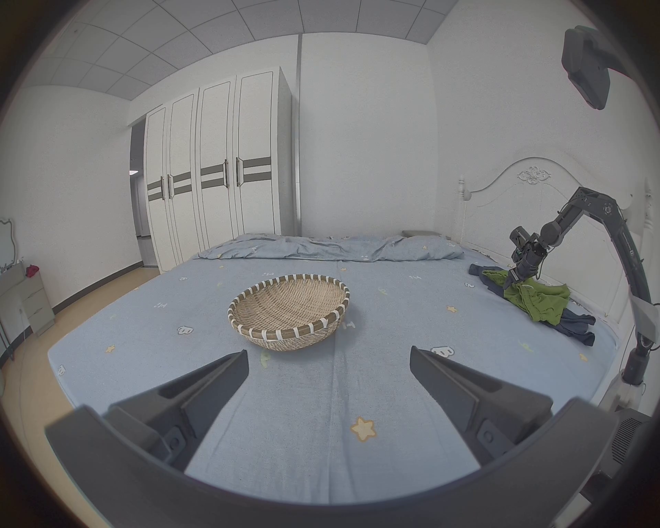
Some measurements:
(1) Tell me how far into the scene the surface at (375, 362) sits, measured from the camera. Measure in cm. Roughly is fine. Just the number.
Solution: 31
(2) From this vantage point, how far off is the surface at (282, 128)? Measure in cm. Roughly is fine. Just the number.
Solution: 130
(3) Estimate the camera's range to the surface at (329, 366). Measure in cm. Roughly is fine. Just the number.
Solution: 30
